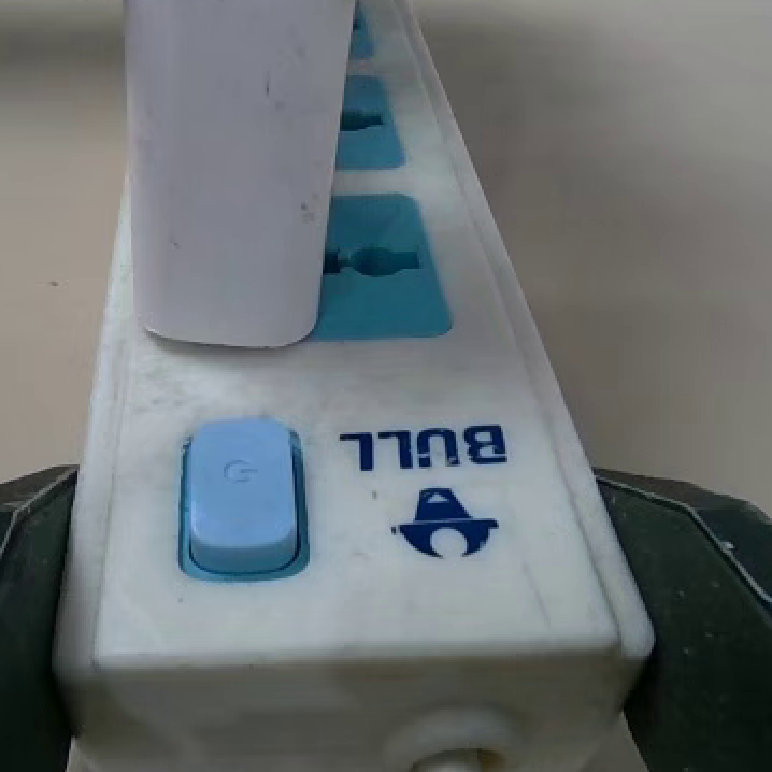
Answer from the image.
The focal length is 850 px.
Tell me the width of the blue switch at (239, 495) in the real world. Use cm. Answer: 1.2 centimetres
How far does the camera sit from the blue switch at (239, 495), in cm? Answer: 8.3 centimetres
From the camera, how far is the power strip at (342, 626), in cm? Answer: 7.6 centimetres
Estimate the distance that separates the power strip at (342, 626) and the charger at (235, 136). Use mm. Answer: 50 millimetres
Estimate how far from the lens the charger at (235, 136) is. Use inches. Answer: 3.4 inches
